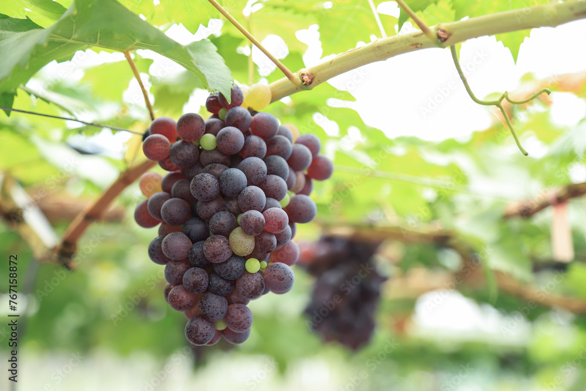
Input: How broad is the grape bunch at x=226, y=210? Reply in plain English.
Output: 0.113 m wide.
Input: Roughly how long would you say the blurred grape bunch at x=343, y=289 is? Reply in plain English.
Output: Somewhere around 0.169 m.
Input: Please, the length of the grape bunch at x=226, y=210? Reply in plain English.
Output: 0.170 m end to end.
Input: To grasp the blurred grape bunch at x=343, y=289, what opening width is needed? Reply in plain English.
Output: 0.111 m, roughly.
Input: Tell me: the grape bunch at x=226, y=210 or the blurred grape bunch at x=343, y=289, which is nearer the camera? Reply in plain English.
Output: It looks like the grape bunch is nearer.
